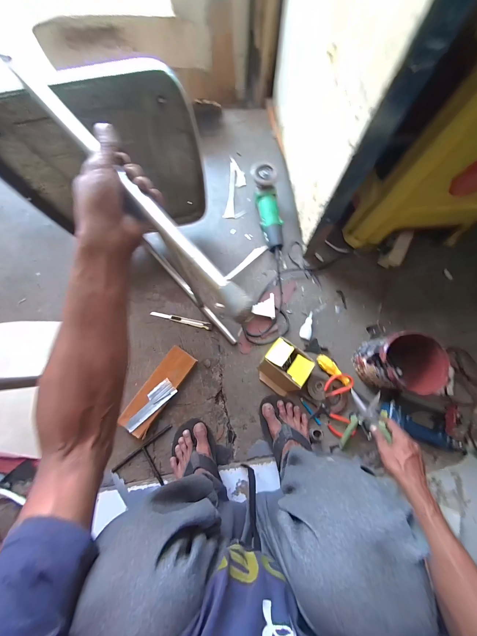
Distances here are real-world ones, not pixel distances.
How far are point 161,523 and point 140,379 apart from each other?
0.452 m

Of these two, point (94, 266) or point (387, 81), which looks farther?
point (387, 81)

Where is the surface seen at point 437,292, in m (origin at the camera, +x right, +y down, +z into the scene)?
(0.631, -0.080, 0.705)

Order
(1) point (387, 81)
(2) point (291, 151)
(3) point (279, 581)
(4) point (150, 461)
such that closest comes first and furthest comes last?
(3) point (279, 581) → (1) point (387, 81) → (4) point (150, 461) → (2) point (291, 151)

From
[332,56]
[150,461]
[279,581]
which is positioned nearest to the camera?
[279,581]

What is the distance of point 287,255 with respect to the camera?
717 mm

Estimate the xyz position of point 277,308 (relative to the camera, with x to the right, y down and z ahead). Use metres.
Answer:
(0.117, -0.028, 0.661)

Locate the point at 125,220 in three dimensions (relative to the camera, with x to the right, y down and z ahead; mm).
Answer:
(-133, -114, 261)

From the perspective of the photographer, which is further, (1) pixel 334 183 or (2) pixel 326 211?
(2) pixel 326 211

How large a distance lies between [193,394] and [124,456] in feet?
0.739

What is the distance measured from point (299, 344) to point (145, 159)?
1.911 feet

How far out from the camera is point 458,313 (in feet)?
2.283

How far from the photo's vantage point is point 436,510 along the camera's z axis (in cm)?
38.8

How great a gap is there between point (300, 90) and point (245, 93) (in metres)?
0.572

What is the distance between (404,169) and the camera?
1.666 ft

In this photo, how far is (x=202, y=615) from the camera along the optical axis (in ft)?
0.562

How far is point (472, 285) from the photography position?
27.16 inches

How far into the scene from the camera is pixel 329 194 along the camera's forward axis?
0.481 meters

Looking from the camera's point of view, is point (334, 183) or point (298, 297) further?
point (298, 297)

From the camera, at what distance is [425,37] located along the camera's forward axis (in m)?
0.253

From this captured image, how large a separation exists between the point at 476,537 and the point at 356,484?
0.696 meters

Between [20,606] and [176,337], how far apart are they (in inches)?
20.71

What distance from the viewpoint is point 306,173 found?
585mm
